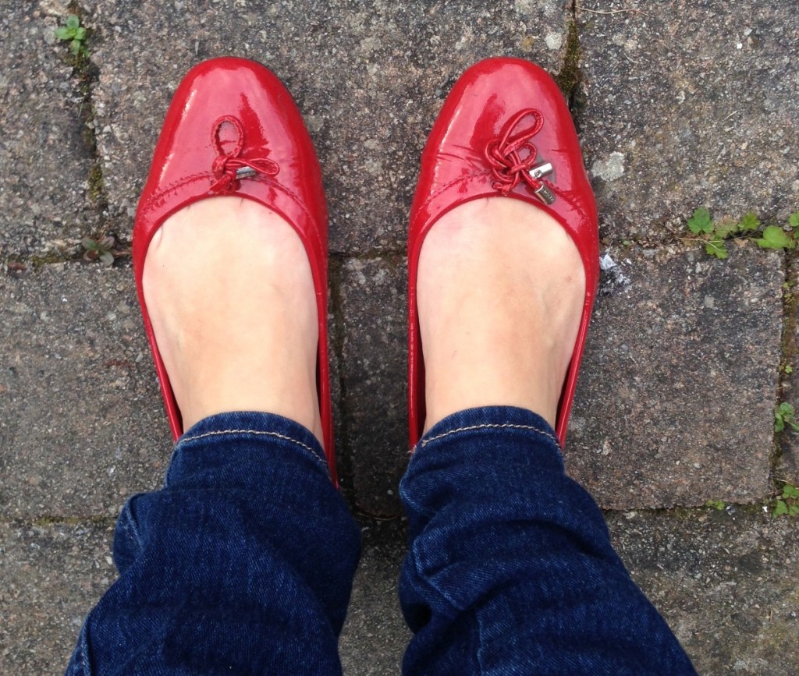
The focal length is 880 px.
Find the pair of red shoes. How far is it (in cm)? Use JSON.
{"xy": [287, 178], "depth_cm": 41.1}
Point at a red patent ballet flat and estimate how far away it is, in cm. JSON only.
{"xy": [241, 163], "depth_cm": 40.6}
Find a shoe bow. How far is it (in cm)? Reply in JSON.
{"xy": [518, 156], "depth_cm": 40.6}
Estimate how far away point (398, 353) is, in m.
0.434
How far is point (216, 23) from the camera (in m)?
0.414
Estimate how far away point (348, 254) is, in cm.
42.8
